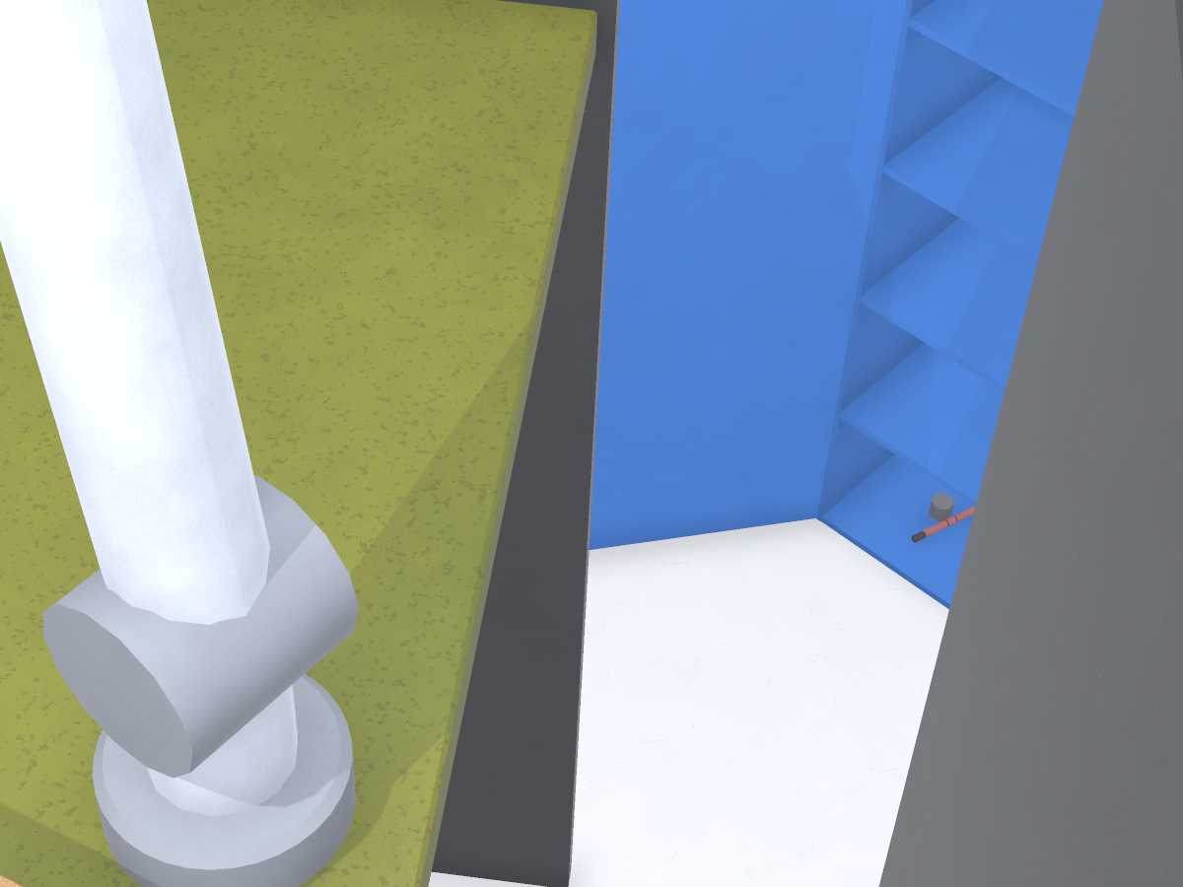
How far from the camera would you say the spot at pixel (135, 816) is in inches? 30.5
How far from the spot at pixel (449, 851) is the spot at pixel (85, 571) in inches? 37.3
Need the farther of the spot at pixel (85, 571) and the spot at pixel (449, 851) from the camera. spot at pixel (449, 851)
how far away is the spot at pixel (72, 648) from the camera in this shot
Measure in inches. 28.4
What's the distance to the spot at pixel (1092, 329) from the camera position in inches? 41.6
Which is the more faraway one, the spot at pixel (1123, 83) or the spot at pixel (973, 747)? spot at pixel (973, 747)
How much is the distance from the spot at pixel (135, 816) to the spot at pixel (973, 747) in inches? 26.2
